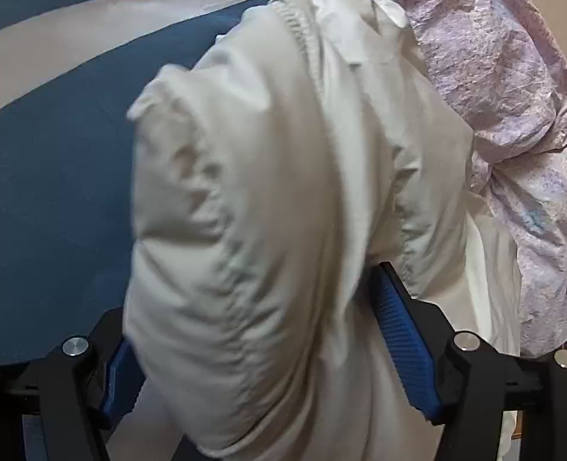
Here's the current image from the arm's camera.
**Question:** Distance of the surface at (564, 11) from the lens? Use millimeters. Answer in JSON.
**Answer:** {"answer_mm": 395}

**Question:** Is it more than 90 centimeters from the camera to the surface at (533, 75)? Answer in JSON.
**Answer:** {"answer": false}

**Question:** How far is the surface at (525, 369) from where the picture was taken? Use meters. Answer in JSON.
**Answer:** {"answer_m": 0.07}

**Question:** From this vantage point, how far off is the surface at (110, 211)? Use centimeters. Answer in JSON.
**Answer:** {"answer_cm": 12}

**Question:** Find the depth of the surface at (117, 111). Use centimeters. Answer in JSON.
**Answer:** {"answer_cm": 13}

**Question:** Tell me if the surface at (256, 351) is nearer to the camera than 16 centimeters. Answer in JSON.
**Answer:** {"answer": true}

